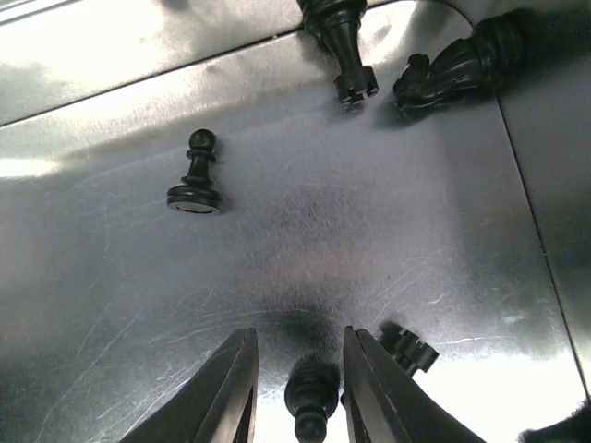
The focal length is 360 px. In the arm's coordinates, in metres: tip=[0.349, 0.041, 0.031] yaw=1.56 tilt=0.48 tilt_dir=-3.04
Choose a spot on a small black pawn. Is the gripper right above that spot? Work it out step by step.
Small black pawn: pixel (312, 387)
Going straight down, the gripper lands at: (302, 337)
Offset right in the image ~ 0.003 m
Offset up in the image ~ -0.012 m
Image right, in the arm's axes = (cos(yaw), sin(yaw)) = (cos(1.56), sin(1.56)) = (0.011, 1.000)
Image up, in the arm's axes = (-sin(yaw), cos(yaw)) = (-1.000, 0.011)
Move = offset right * image right + offset up * image up = 0.003 * (0.011, 1.000) + (-0.012) * (-1.000, 0.011) = (0.012, 0.003) m
New position = tip + move = (0.349, 0.041) + (0.012, 0.003) = (0.361, 0.044) m
Distance to move = sqrt(0.012**2 + 0.003**2) = 0.012 m
Lined up (within 0.02 m)? 0.012 < 0.02, so yes
